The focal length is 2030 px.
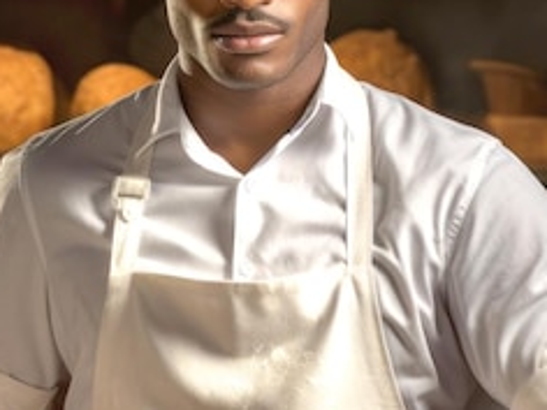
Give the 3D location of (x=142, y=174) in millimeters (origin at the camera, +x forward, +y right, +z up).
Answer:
(2004, -129, 30)

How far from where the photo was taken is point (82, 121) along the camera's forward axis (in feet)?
6.90

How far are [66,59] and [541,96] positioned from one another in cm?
89

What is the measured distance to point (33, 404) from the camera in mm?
2063

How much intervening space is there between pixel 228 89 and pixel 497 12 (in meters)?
1.96

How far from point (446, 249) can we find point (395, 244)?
0.05 metres

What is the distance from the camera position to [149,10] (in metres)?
3.81

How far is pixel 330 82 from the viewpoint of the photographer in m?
1.99

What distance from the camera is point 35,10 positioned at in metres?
3.84

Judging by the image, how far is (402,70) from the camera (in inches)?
140

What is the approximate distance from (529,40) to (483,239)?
2.01 metres

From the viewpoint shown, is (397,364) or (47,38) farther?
(47,38)

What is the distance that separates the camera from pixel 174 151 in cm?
200

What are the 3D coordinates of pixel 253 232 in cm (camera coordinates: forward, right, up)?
(196, -2, -3)

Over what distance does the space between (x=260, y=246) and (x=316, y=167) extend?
3.7 inches

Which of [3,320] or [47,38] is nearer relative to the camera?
[3,320]

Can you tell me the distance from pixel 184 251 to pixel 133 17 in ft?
6.24

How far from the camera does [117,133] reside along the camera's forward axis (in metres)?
2.06

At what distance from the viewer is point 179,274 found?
1.95 meters

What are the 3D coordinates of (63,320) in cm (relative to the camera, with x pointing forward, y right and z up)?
(204, -21, -12)
